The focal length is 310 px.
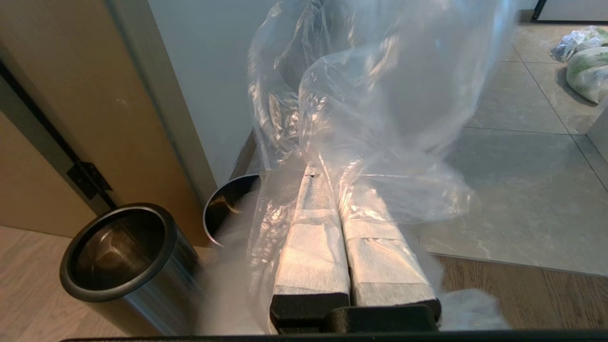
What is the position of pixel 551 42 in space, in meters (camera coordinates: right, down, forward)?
(1.390, -0.749, 1.730)

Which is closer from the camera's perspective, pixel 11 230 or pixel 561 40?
pixel 11 230

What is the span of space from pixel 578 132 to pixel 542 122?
12.2 cm

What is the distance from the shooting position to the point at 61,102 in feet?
1.923

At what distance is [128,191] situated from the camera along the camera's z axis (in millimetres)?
772

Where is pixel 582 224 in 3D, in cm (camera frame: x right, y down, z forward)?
(82.2, 14.5, 90.8)

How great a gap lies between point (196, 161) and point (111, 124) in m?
0.177

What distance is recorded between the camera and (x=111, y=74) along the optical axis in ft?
1.676

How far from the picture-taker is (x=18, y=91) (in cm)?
58.6

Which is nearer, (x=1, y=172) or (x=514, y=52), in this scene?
(x=1, y=172)

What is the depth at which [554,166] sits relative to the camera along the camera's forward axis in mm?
1073

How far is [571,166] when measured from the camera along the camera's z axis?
1.069 m

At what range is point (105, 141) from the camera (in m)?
0.646

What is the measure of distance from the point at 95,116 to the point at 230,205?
320 mm

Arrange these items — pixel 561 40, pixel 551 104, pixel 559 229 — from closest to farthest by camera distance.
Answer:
1. pixel 559 229
2. pixel 551 104
3. pixel 561 40

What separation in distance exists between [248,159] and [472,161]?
2.661 feet

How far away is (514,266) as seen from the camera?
828 millimetres

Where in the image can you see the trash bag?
(379, 109)
